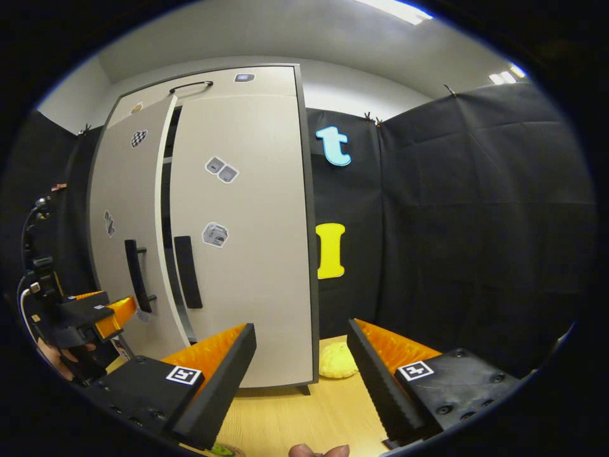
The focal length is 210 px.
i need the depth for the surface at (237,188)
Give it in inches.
~13.3 inches

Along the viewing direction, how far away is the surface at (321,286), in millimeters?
~1045 millimeters

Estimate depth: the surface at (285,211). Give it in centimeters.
~36.2 centimeters

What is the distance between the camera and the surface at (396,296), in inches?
~41.1 inches

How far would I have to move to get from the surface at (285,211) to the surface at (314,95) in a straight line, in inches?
~51.7 inches

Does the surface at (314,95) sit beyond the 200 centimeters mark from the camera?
No

